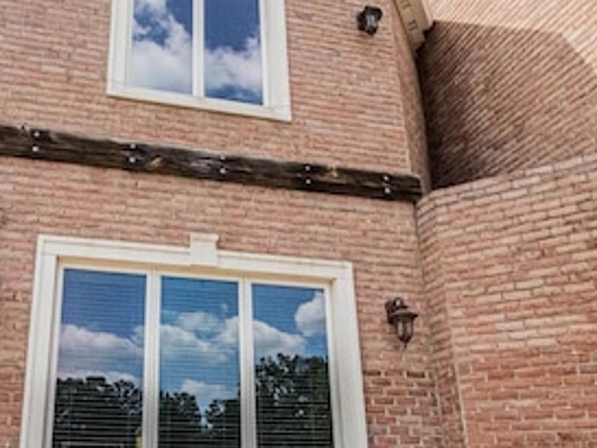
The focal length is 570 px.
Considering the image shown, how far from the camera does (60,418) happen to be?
3.82 meters

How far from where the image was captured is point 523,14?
7128mm

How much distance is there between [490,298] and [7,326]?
3.83 m

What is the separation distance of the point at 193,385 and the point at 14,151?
2.40 meters

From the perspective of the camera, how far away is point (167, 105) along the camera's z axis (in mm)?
5261

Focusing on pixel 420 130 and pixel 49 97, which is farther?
pixel 420 130

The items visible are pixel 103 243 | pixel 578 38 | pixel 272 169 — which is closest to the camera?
pixel 103 243

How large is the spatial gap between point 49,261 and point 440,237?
337 centimetres

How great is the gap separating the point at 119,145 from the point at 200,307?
5.04ft

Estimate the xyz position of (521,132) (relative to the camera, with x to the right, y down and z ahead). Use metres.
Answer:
(2.14, -0.87, 6.80)

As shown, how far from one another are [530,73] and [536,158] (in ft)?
3.14

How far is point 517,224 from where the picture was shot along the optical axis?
17.3 feet

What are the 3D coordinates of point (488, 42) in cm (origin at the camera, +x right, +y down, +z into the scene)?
(196, -194, 746)

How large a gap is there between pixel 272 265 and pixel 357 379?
117 cm

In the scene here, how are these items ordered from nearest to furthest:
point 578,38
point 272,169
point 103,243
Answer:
point 103,243 < point 272,169 < point 578,38

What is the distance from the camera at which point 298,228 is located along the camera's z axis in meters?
5.24

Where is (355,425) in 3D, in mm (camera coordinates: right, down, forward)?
(428, 1629, 4682)

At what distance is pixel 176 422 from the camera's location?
13.8 feet

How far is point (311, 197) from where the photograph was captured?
214 inches

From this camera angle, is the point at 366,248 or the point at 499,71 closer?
the point at 366,248

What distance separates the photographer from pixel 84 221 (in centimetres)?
441

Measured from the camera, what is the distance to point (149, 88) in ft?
17.5

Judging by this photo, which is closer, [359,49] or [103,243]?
[103,243]
